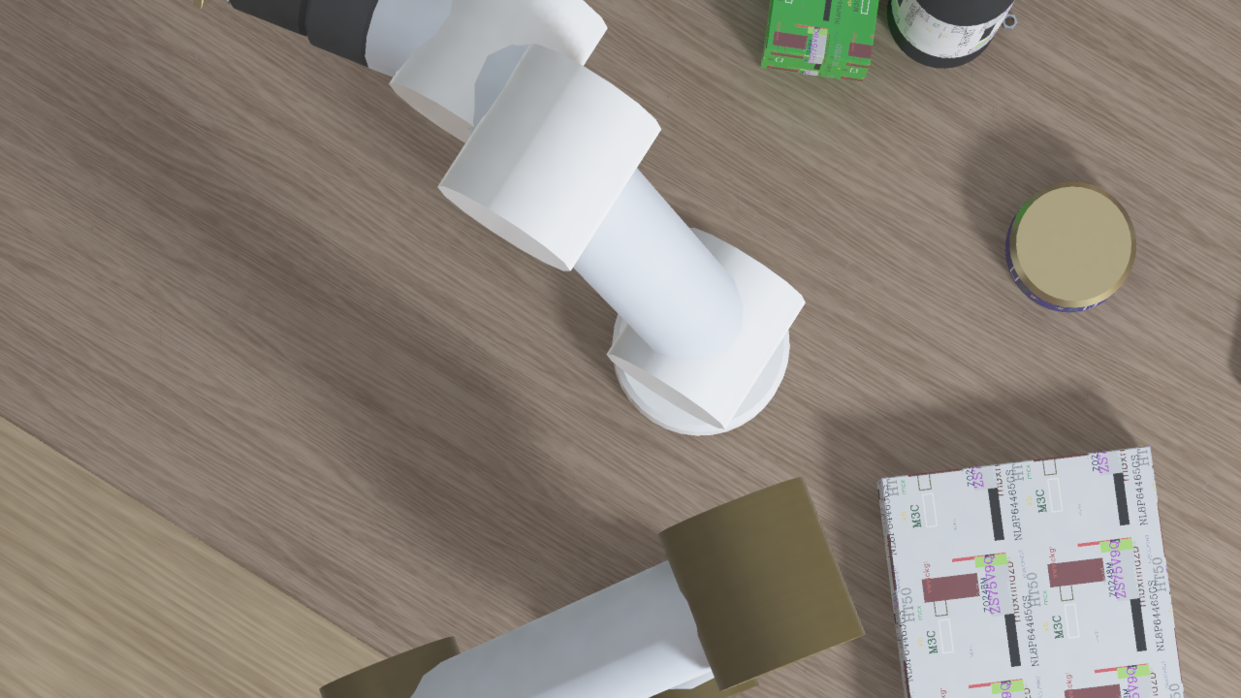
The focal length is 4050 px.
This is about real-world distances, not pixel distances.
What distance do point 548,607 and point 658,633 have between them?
58.3cm

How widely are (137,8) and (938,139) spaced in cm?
55.0

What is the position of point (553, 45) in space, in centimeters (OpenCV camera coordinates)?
(-3.9, -17.6, 234.1)

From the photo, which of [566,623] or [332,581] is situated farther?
[332,581]

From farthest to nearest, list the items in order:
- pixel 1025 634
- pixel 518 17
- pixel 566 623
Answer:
pixel 1025 634, pixel 518 17, pixel 566 623

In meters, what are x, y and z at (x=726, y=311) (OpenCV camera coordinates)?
(0.066, -0.023, 2.536)

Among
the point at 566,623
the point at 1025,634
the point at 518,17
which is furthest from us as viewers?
the point at 1025,634

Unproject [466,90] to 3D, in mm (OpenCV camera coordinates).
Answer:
(-88, -149, 2329)

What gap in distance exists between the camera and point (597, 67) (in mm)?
2744

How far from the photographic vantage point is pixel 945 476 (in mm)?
2679

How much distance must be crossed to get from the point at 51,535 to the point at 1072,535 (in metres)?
1.05

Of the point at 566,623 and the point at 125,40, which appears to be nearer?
the point at 566,623

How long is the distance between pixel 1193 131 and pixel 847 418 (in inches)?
12.07

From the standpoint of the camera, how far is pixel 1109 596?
8.766 feet

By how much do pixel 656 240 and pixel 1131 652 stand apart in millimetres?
489

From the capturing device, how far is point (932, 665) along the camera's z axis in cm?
266.5

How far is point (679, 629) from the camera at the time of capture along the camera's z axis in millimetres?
2115

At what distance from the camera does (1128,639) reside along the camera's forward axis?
8.756 ft

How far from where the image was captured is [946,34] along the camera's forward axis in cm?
263.1

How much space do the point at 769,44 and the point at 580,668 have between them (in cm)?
64.7

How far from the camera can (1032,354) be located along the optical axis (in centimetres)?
272.7

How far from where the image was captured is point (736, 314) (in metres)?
2.55
